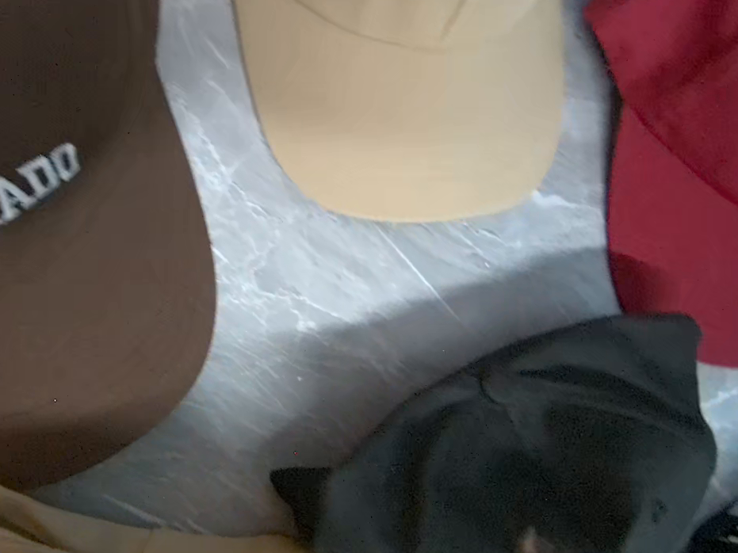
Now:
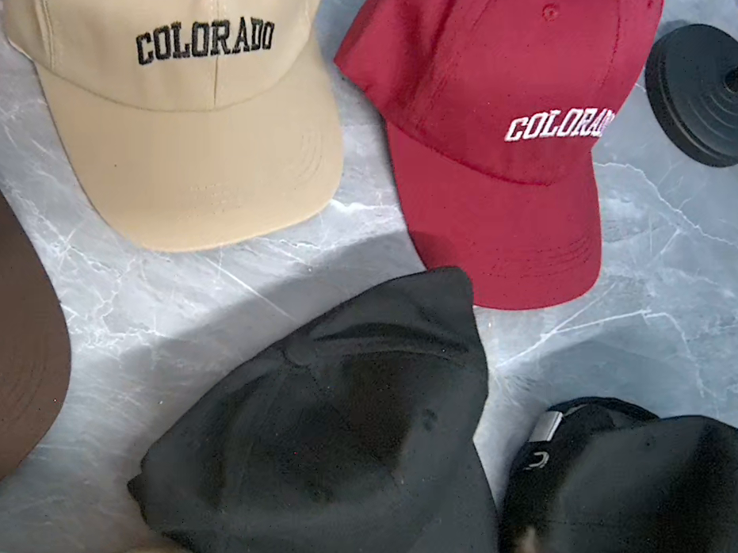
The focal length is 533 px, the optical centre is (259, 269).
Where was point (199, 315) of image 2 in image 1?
[356, 291]
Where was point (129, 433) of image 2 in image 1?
[262, 406]
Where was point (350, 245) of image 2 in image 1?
[538, 247]
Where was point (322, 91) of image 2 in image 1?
[552, 47]
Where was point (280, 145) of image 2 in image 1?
[493, 109]
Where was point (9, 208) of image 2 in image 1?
[173, 122]
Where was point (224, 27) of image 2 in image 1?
out of view
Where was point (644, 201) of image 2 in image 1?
out of view
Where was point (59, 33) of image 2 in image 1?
out of view
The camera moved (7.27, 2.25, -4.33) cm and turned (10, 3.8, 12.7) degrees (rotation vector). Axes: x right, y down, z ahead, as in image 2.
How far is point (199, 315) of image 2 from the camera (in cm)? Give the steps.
In image 1: (356, 291)
Lens distortion: small
Without the rotation = (356, 291) rotated by (-10, -3.8, -12.7) degrees = (334, 366)
Parallax in x = 334 − 199 = 135 px
Pixels from centre = 334 − 259 = 75 px
Depth = (focal length × move right − pixels from centre × move ahead) / parallax = (533 × 7.27 − 75 × (-4.33)) / 135 = (3874.91 − (-324.75)) / 135 = 4199.66 / 135 = 31.1 cm
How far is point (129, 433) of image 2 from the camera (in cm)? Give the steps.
In image 1: (262, 406)
Lens distortion: small, but non-square pixels can throw off triangulation
Estimated depth ≈ 28.7 cm
